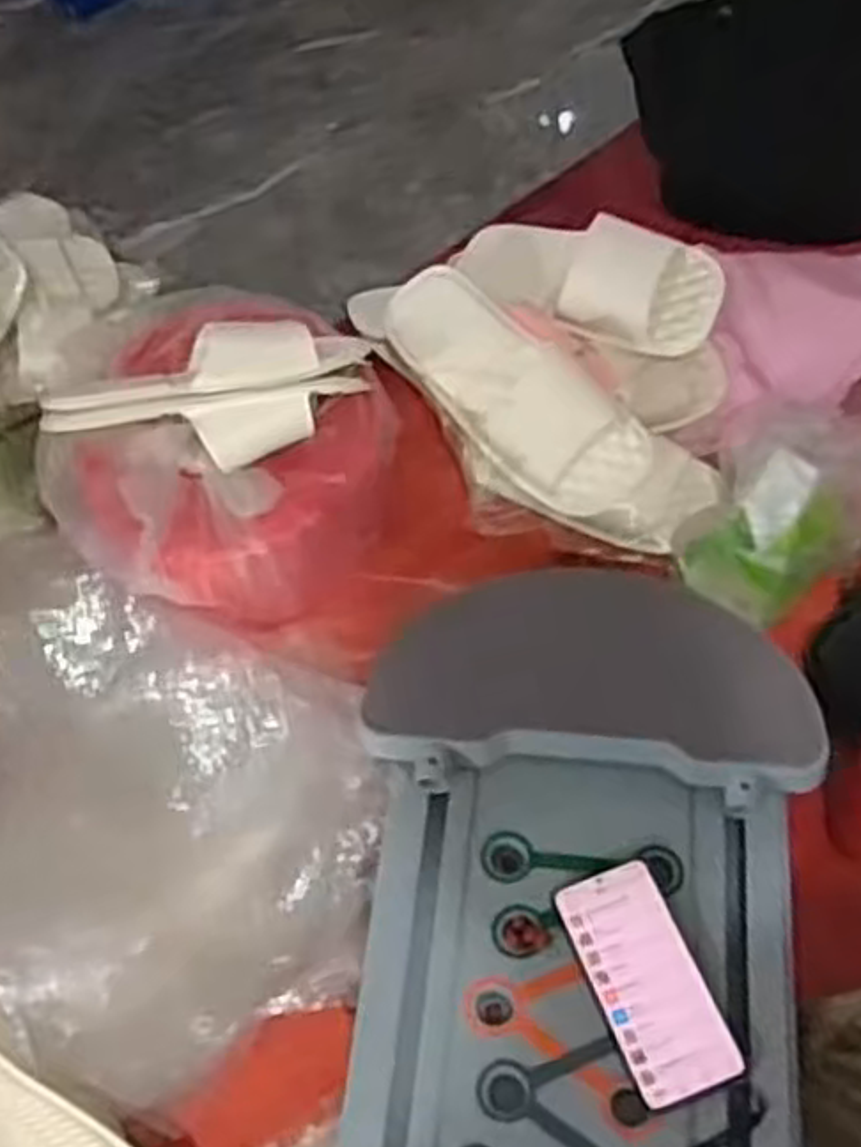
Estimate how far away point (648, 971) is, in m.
0.813
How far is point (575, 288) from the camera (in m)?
1.078
